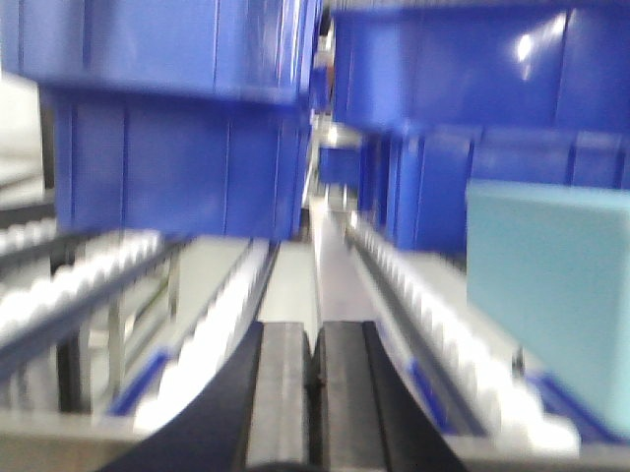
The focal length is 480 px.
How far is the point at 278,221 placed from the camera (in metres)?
0.649

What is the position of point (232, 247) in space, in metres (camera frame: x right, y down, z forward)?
(-0.094, 0.044, 0.642)

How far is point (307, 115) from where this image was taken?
25.52 inches

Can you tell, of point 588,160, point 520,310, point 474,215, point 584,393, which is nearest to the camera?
point 584,393

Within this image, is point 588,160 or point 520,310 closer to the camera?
point 520,310

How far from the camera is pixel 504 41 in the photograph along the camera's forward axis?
0.687 m

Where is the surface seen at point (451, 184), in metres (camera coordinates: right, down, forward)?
(0.195, -0.039, 0.643)

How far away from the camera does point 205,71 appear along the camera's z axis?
0.526 meters

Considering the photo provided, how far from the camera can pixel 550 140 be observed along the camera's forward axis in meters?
0.624

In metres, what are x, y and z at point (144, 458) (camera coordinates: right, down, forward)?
(-0.021, 0.032, 0.064)

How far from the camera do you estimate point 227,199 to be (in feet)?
2.101

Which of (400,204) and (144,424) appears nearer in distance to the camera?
(144,424)

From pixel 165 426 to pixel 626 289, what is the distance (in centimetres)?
23.3

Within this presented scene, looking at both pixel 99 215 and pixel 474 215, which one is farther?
pixel 99 215

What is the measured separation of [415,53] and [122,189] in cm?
44.9

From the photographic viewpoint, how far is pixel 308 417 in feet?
0.277

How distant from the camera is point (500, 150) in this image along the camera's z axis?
638mm

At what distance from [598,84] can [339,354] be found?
0.733 metres

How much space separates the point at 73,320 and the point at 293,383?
0.368 meters

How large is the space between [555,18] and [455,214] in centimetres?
30.7

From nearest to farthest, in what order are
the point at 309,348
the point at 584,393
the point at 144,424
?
the point at 309,348, the point at 144,424, the point at 584,393

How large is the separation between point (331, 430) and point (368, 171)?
0.846 meters

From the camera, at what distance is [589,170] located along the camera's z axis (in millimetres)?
635
